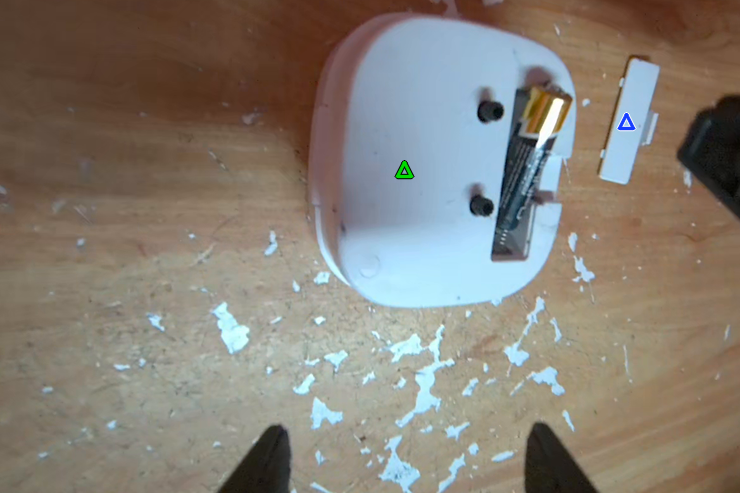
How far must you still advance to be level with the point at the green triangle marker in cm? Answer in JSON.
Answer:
{"result_cm": 6}
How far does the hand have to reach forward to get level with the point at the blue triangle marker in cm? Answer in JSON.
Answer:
{"result_cm": 15}
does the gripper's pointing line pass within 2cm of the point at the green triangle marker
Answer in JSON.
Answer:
{"result": false}
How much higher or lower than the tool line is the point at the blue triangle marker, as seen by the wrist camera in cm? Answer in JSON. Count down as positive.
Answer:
{"down_cm": -3}
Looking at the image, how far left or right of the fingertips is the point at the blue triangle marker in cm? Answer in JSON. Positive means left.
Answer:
{"left_cm": -11}
